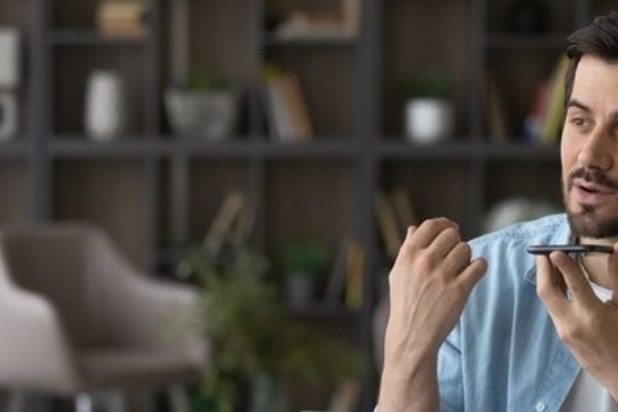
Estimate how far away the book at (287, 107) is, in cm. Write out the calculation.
Edges: (273, 65), (289, 142)
Physical span ≈ 28.5 cm
Apparent span = sqrt((289 - 273)^2 + (142 - 65)^2) = 79 px
Focal length ≈ 2910 px
Depth = focal length * physical span / apparent span = 2910 * 28.5 / 79 = 1049.8 cm
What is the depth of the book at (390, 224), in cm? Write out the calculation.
Edges: (378, 191), (395, 255)
Physical span ≈ 24.3 cm
Apparent span = sqrt((395 - 378)^2 + (255 - 191)^2) = 66 px
Depth = focal length * physical span / apparent span = 2910 * 24.3 / 66 = 1071.4 cm
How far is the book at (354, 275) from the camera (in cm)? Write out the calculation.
Edges: (355, 239), (354, 311)
Physical span ≈ 26.1 cm
Apparent span = sqrt((355 - 354)^2 + (311 - 239)^2) = 72 px
Depth = focal length * physical span / apparent span = 2910 * 26.1 / 72 = 1054.9 cm
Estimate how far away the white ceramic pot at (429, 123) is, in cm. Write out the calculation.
Edges: (404, 120), (454, 120)
Physical span ≈ 18.0 cm
Apparent span = 454 - 404 = 50 px
Depth = focal length * physical span / apparent span = 2910 * 18.0 / 50 = 1047.6 cm
